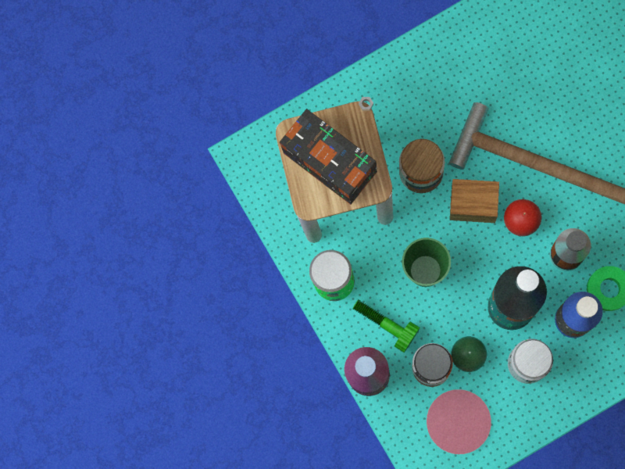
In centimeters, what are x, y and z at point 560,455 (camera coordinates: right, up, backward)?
(52.8, -46.9, -285.8)

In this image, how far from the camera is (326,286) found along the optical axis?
2070 millimetres

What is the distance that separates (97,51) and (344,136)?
1.227 m

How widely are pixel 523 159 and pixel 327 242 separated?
346mm

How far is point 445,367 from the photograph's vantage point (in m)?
2.046

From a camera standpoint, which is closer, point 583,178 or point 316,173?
point 316,173

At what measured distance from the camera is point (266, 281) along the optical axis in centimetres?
296.7

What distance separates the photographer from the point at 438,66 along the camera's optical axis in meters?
2.245

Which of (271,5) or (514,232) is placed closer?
(514,232)

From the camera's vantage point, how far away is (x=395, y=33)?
3046 millimetres

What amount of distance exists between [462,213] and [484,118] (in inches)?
7.02

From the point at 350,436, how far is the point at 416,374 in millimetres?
862

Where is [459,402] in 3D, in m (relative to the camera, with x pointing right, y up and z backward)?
(0.235, -0.268, -2.142)

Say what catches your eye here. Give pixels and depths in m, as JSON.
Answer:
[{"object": "jar", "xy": [530, 361], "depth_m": 2.051}, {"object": "can", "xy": [332, 275], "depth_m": 2.073}]

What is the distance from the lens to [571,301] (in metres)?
2.030

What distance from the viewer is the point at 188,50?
3072 mm

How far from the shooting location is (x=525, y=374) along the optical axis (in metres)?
2.048
